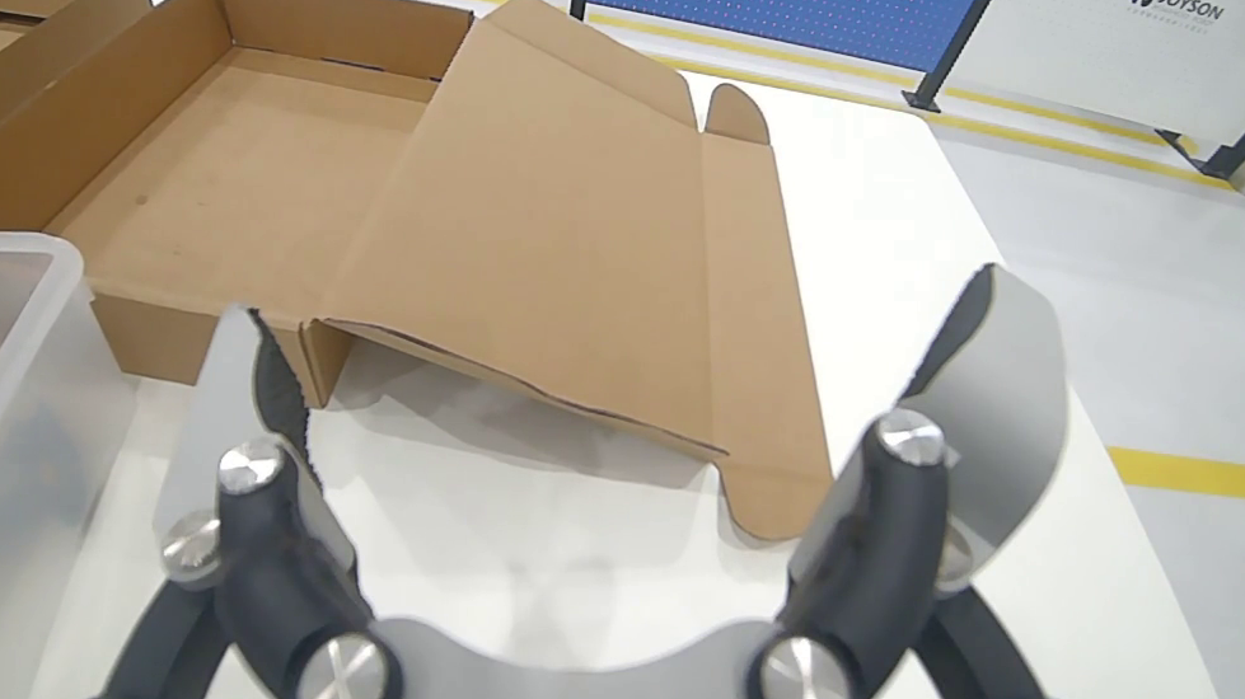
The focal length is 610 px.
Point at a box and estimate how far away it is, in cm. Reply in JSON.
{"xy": [534, 219], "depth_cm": 34.6}
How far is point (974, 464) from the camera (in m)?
0.082
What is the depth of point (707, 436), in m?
0.301
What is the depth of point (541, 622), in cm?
24.9
